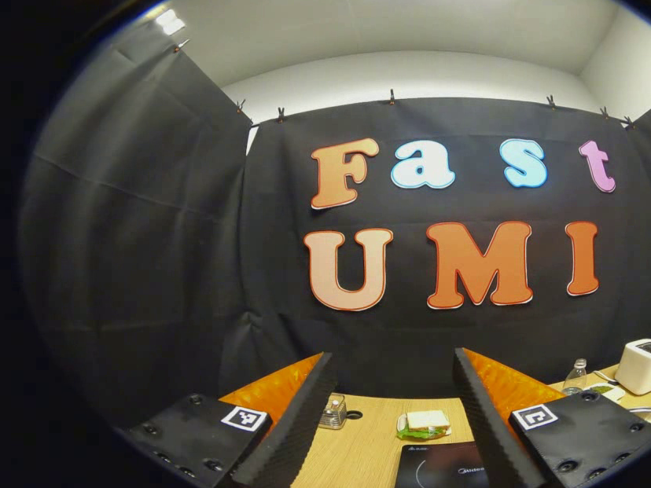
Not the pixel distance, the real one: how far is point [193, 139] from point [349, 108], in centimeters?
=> ~76.7 centimeters
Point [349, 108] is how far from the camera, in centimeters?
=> Estimated at 110.0 centimeters.
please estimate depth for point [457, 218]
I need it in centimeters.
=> Point [457, 218] sits about 76.0 centimeters away.
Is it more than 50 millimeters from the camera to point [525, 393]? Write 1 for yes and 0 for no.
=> 1
